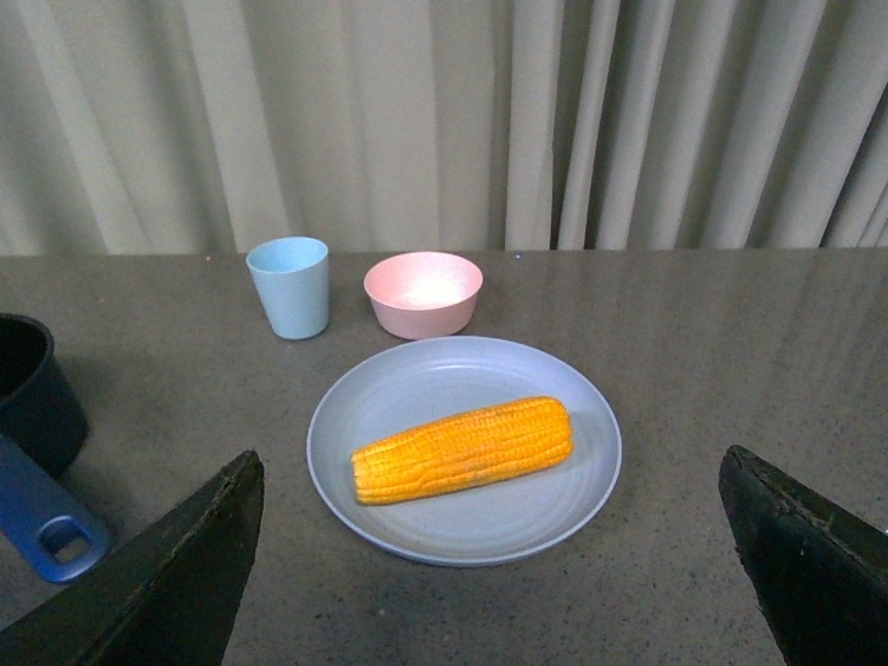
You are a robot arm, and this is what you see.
Which is nearer the gripper, the grey plate at (458, 368) or the corn at (461, 447)?
A. the corn B. the grey plate
=> A
